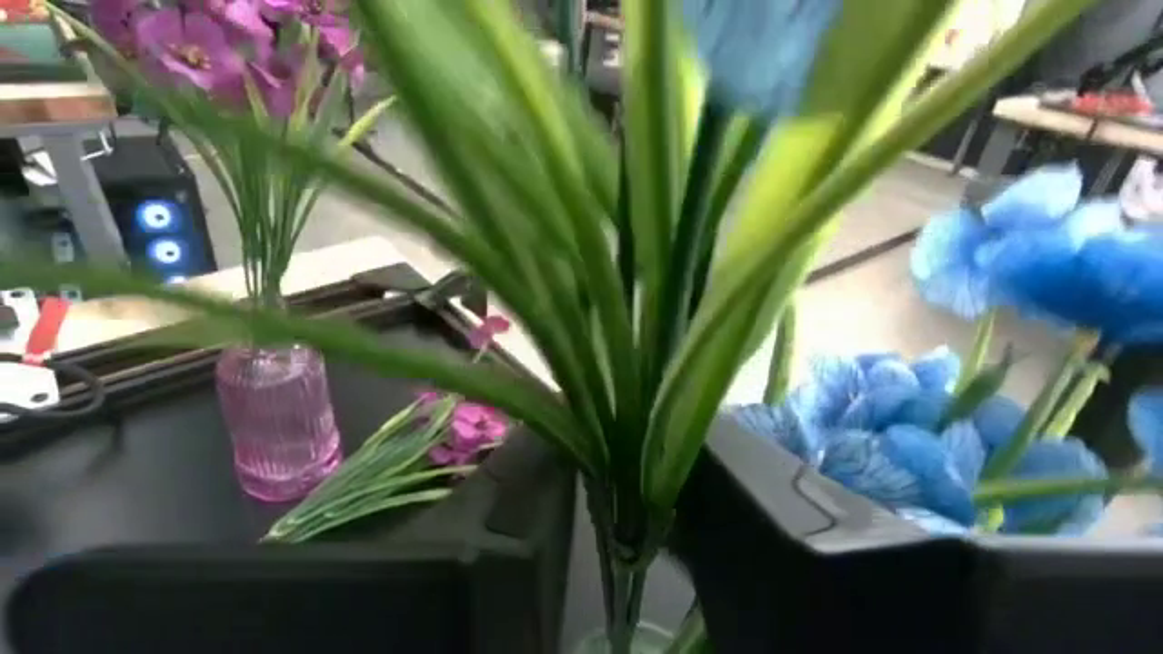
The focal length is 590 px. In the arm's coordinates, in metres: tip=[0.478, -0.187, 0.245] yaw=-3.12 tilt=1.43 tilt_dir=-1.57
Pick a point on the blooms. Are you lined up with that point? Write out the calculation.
Blooms: pixel (1018, 257)
Going straight down, the gripper lands: below the picture
Offset right in the picture ≈ 0.061 m
Offset up in the picture ≈ 0.006 m
Picture right, in the arm's axes = (cos(yaw), sin(yaw)) = (cos(-3.12), sin(-3.12)) = (-1.000, -0.022)
Picture up, in the arm's axes = (-sin(yaw), cos(yaw)) = (0.022, -1.000)
Move = offset right × picture right + offset up × picture up = 0.061 × (-1.000, -0.022) + 0.006 × (0.022, -1.000) = (-0.061, -0.007) m
Goal = tip + move = (0.478, -0.187) + (-0.061, -0.007) = (0.417, -0.194) m
Length of the move = √((-0.061)² + (-0.007)²) = 0.061 m
Lined up (within 0.02 m)? 0.061 ≥ 0.02, so no
